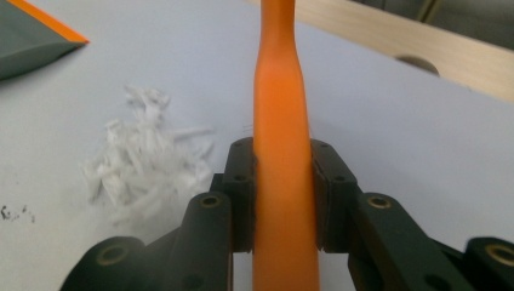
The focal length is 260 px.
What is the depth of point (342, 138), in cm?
20.7
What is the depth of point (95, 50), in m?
0.283
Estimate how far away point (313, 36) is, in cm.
27.5
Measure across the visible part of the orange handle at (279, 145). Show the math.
Real size ≈ 2.0 cm
Endpoints: (253, 145), (309, 145)
Apparent size = 309 − 253 = 56 px
